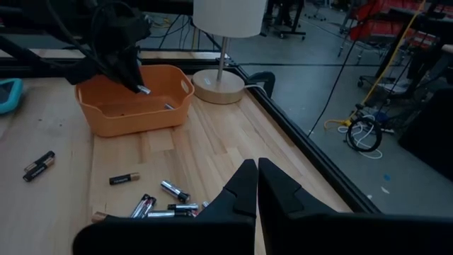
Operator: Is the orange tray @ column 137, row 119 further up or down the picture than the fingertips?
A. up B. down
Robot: A
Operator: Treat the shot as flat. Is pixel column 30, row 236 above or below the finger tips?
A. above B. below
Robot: B
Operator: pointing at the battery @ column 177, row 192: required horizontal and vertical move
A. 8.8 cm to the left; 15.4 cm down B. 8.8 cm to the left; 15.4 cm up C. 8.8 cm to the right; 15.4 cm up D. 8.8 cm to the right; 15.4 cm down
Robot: A
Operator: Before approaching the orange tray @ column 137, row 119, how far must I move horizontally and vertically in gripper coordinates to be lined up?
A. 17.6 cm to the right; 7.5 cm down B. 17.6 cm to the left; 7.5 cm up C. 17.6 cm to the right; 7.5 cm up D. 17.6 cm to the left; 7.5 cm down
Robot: D
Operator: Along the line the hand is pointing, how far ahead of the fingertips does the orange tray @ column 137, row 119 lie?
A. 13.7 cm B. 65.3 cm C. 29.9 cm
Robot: C
